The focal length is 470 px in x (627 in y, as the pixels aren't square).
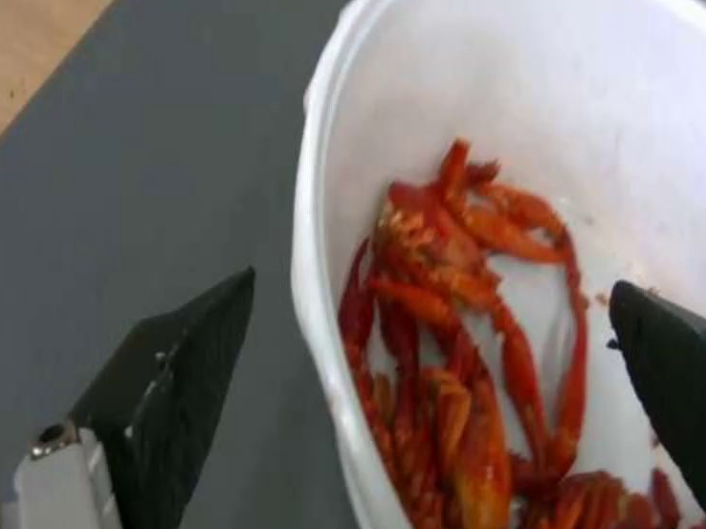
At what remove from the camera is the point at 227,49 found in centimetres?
25.8

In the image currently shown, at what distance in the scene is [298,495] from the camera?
0.170 meters

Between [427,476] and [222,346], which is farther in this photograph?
[427,476]

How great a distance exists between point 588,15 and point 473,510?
0.158 metres

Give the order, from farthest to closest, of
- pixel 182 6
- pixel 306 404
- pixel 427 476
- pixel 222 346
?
pixel 182 6 > pixel 306 404 > pixel 427 476 > pixel 222 346

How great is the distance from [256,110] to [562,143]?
0.151 metres

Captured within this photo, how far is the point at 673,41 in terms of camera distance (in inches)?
7.16

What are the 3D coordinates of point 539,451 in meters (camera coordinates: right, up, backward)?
(0.073, -0.055, -0.172)

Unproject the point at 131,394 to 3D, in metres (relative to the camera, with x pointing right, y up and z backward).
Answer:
(-0.038, -0.017, -0.083)

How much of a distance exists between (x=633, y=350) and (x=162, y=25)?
25.0 centimetres

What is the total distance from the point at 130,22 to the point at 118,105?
0.045m

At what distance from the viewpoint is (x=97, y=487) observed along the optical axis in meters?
0.073

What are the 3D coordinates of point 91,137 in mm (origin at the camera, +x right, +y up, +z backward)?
(-116, 42, -219)

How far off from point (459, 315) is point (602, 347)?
71 millimetres

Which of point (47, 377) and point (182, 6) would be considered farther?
point (182, 6)

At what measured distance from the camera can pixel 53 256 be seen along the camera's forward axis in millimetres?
191

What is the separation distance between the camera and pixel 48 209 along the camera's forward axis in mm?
200

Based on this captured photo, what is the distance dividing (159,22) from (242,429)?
17.4cm

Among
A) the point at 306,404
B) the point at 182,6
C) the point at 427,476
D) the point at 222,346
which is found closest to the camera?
the point at 222,346

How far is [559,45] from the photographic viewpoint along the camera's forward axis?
19.8cm

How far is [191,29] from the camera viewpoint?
25.9 centimetres

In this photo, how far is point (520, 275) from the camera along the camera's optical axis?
20.6cm

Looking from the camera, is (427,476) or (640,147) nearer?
(427,476)
